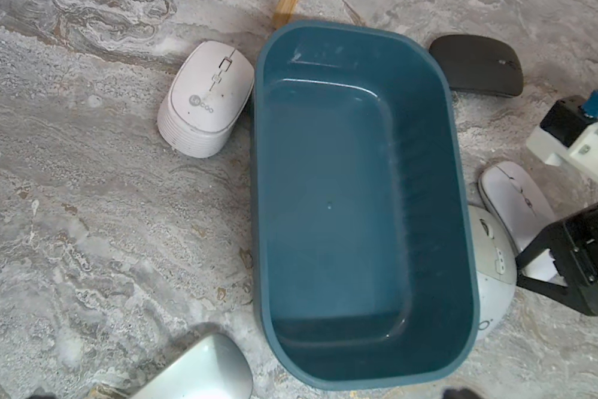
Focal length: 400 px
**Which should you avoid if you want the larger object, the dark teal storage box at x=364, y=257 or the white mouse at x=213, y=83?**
the white mouse

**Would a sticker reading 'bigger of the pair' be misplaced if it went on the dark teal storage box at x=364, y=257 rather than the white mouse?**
no

